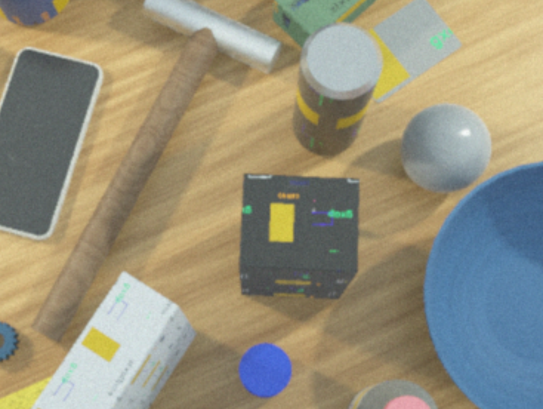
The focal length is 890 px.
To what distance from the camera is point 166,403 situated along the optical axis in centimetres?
65.2

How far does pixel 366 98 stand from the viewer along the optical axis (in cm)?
59.0

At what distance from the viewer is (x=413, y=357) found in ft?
2.178

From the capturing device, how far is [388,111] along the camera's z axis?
70.9 centimetres

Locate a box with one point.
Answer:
(298, 236)

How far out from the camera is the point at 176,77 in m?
0.686

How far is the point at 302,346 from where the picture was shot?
66.4 centimetres

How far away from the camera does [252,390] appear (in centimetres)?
62.0

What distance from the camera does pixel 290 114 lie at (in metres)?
0.707
